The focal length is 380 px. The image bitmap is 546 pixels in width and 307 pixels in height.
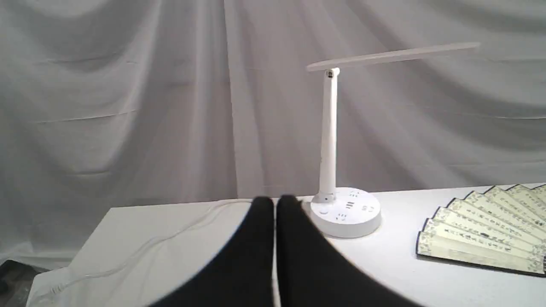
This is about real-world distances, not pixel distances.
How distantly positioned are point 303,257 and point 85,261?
793 mm

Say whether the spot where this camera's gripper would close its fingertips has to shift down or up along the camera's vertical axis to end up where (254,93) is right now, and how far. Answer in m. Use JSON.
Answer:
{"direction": "up", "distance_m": 0.185}

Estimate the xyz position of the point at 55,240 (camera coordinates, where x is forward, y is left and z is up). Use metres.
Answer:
(1.920, 1.056, -0.543)

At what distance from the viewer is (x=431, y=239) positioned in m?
0.72

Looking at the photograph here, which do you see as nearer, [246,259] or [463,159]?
[246,259]

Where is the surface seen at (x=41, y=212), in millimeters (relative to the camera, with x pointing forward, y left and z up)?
(1868, 1095, -393)

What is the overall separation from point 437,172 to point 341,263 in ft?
5.95

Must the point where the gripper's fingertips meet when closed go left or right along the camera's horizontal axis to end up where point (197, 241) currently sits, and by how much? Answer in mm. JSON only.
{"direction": "left", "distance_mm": 146}

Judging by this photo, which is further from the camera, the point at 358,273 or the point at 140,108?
the point at 140,108

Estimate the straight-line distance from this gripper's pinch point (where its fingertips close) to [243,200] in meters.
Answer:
0.81

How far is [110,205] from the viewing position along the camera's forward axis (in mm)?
1811

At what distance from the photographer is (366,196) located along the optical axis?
2.714 feet

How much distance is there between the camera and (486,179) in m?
1.73

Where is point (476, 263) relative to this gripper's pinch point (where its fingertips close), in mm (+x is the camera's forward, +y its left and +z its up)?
(533, -349, -194)

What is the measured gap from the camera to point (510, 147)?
1686 mm

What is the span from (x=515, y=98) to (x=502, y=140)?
0.18m

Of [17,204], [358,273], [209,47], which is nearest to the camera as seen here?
[358,273]

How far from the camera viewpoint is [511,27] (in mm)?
1545

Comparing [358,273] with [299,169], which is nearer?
[358,273]

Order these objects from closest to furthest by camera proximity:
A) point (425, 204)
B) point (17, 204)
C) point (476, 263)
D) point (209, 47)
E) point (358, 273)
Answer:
point (358, 273), point (476, 263), point (425, 204), point (209, 47), point (17, 204)

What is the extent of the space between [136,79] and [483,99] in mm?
1457

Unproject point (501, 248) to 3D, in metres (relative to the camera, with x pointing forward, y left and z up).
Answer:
(0.685, -0.413, -0.208)

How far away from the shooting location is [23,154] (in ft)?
5.80

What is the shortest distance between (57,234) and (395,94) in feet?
5.67

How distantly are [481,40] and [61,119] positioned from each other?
5.911 feet

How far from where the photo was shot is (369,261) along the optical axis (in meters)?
0.69

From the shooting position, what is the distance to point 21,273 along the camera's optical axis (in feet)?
6.42
